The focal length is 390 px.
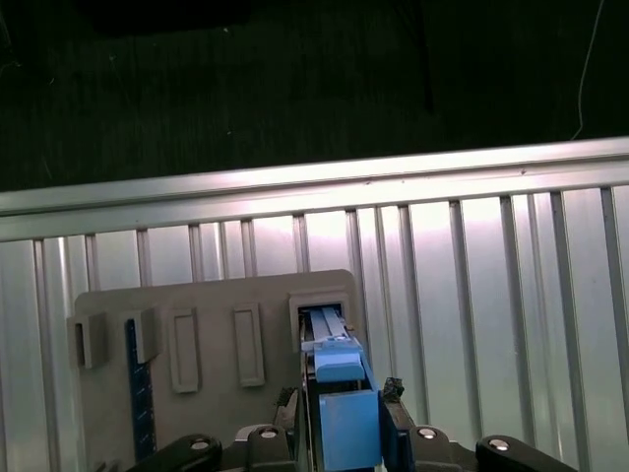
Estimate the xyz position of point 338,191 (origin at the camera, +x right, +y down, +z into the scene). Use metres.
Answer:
(0.018, -0.033, 0.296)

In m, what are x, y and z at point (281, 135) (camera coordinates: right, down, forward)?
(-0.092, -0.276, 1.075)

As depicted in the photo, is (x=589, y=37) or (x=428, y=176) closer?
(x=428, y=176)

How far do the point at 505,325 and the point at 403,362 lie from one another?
8.3cm

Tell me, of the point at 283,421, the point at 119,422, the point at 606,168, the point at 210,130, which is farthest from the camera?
the point at 210,130

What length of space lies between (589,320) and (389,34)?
1020 mm

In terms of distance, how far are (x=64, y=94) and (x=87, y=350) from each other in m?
1.079

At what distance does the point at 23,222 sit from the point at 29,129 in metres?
1.000

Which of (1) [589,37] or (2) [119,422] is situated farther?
(1) [589,37]

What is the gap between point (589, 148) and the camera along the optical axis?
29.9 centimetres

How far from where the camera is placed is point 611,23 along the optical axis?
1.131 m

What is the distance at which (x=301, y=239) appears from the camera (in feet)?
0.972

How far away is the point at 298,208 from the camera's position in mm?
294

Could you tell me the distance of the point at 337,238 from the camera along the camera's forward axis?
29.5 centimetres

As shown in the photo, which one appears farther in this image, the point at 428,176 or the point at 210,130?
the point at 210,130

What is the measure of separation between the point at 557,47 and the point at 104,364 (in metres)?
1.350

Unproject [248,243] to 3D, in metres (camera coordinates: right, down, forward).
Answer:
(-0.049, 0.006, 0.293)

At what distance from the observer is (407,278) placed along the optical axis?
29.6 cm

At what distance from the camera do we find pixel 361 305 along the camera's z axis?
0.963 ft

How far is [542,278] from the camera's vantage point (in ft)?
0.974

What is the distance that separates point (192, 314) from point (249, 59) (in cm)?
98.1

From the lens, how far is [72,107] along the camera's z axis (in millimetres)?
1067

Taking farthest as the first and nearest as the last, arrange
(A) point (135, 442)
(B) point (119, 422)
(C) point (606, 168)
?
1. (C) point (606, 168)
2. (B) point (119, 422)
3. (A) point (135, 442)
